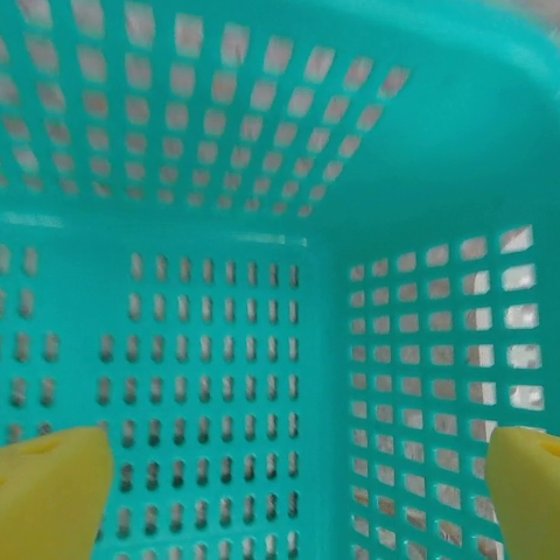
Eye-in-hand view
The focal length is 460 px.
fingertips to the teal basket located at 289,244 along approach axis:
0.11 m
